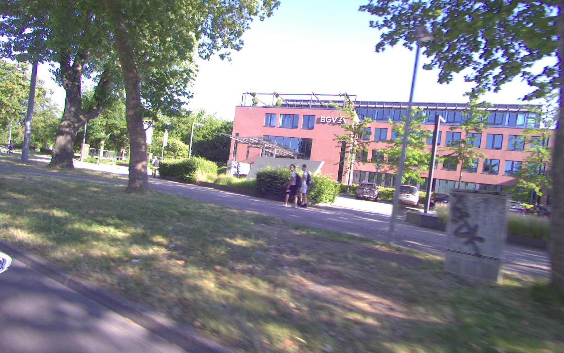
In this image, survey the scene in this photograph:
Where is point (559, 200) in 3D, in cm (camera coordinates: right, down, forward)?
(353, 20, 370)

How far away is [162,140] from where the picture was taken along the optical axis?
41.3m

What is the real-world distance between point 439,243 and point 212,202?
7665 mm

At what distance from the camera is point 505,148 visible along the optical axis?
4416 centimetres

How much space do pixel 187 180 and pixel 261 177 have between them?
22.0 feet

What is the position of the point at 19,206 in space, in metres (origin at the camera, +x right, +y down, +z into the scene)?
(-6.27, 0.50, 6.89)

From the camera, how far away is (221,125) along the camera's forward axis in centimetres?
6634

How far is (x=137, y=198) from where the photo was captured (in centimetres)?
953

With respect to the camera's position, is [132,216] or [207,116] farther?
[207,116]

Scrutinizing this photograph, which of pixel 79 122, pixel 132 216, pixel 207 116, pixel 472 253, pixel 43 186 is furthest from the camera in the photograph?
pixel 207 116

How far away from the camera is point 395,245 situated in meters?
6.44

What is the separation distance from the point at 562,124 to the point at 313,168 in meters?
15.1

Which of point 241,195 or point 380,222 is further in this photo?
point 241,195

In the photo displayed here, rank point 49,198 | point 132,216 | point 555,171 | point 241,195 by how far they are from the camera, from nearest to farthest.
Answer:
point 555,171 → point 132,216 → point 49,198 → point 241,195

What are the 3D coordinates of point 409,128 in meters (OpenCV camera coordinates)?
(2.68, -1.14, 6.16)

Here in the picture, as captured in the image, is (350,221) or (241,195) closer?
(350,221)

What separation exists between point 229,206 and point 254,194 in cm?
565

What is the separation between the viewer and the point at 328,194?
1519 cm

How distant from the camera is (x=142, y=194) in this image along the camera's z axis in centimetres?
1032

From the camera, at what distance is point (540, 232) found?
8.89 meters

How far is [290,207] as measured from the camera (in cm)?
1236

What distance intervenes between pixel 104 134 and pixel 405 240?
42.0m

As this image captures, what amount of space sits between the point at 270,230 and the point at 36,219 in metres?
4.91
